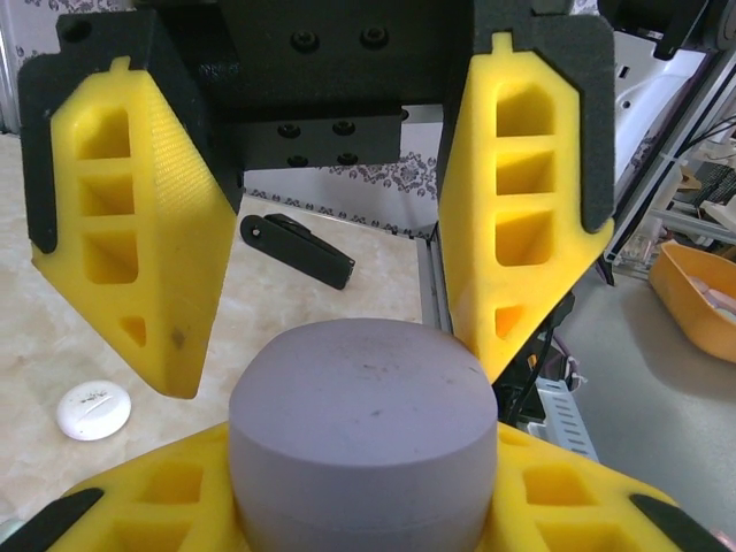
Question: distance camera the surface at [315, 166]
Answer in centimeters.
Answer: 14.6 centimeters

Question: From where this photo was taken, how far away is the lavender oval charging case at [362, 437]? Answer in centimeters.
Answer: 5.8 centimeters

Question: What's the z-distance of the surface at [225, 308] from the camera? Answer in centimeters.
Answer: 48.9 centimeters

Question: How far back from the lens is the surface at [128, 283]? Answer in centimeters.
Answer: 8.8 centimeters

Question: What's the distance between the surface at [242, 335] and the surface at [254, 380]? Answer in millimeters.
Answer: 407 millimeters

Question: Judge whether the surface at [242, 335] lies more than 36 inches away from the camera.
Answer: no

